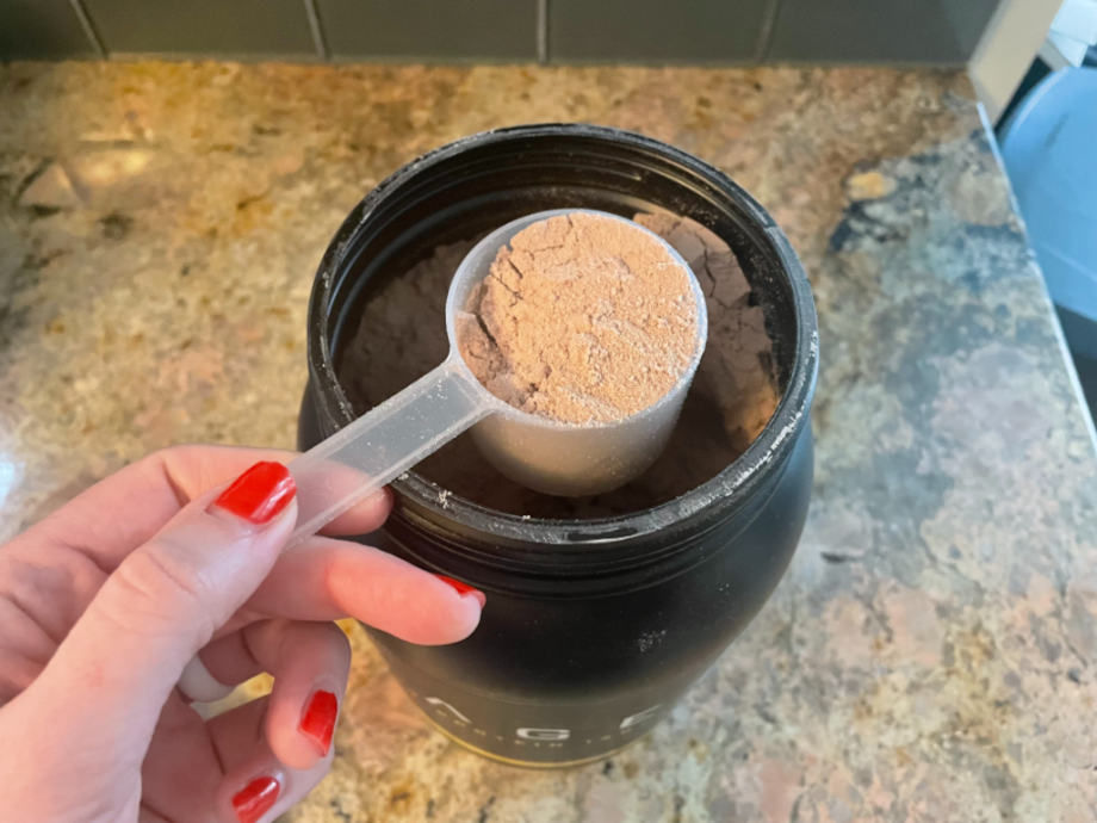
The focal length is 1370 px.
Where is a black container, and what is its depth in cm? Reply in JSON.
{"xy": [576, 577], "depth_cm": 28.9}
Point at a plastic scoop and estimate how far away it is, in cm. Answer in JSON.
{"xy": [490, 416], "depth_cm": 31.1}
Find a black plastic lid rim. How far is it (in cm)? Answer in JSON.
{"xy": [587, 527], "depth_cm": 27.8}
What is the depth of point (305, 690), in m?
0.333
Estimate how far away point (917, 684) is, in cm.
40.4
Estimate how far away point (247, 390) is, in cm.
45.0
